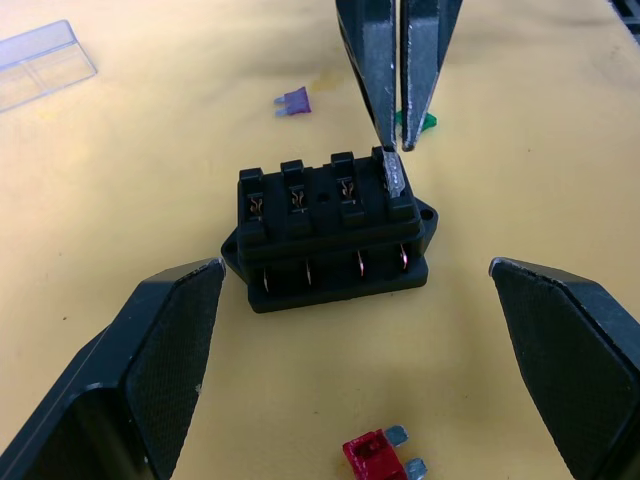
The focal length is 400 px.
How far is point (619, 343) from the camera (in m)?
0.060
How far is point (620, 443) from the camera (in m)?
0.060
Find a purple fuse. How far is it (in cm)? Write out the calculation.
Pixel: (294, 100)
Opposite edges: (278, 104), (308, 99)
Size in pixels = √((308 - 278)² + (104 - 99)²) = 30 px
Physical size ≈ 1.6 cm
Depth = focal length · physical size / size in pixels = 400 · 1.6 / 30 = 21.3 cm
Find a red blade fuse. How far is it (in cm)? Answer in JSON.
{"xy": [372, 457], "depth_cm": 10.9}
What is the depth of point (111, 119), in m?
0.217
